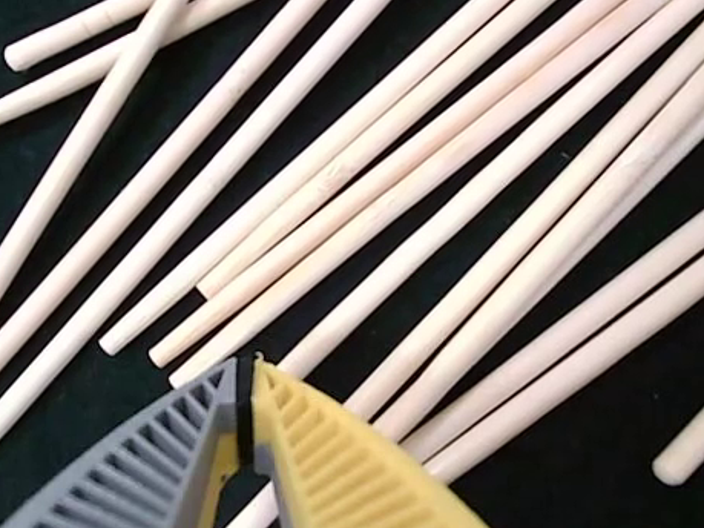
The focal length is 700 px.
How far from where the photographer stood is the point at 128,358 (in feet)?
0.467

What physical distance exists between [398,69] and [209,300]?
6.0cm

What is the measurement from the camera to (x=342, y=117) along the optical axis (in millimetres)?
143

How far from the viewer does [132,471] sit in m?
0.095

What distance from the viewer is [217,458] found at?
10.8cm

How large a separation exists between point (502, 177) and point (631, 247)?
28 mm

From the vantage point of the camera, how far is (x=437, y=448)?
0.437 feet

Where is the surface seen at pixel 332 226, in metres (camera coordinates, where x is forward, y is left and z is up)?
(0.140, 0.004, 0.008)

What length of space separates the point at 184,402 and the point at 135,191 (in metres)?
0.050

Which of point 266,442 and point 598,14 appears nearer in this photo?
point 266,442

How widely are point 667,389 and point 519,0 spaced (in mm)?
80

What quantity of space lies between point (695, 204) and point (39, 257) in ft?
0.436

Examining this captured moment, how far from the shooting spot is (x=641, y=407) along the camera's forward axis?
0.135 meters

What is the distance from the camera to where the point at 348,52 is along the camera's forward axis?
0.487 ft

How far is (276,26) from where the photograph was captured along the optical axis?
0.143 m

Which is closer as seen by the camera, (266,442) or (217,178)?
(266,442)

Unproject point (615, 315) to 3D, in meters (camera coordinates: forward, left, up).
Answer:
(0.136, -0.049, -0.010)

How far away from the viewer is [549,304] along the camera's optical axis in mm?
139

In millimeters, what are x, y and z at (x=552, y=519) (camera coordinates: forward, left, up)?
(133, -37, -47)

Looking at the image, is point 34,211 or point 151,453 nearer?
point 151,453

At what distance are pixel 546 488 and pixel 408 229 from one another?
55 millimetres
